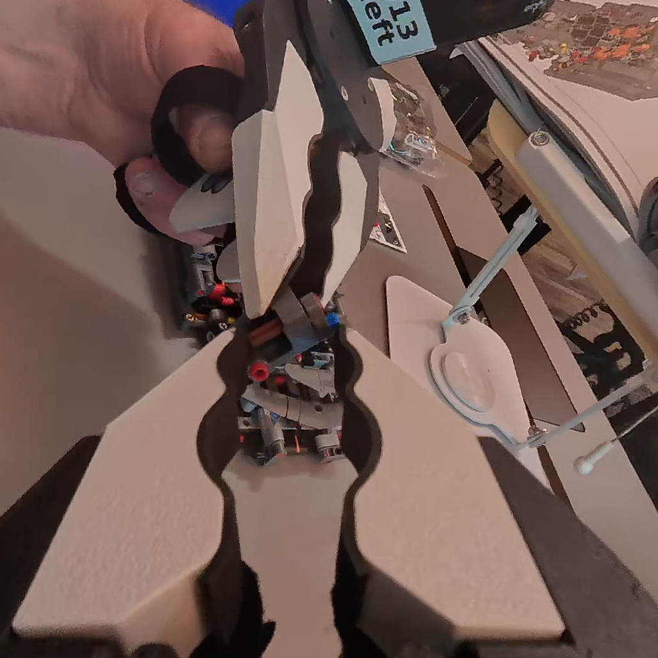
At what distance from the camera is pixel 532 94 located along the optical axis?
0.392 metres

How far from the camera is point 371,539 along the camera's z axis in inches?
2.83

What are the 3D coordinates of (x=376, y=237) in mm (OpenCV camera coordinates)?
(46, -92, 564)

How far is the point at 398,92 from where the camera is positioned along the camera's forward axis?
72.7 centimetres

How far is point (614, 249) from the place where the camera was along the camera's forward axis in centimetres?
33.8

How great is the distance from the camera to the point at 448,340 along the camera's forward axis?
50.6 cm

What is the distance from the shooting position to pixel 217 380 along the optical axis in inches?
4.18

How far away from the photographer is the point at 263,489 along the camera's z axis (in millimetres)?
285

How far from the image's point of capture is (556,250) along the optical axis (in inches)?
131.43

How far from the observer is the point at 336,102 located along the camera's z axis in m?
0.217
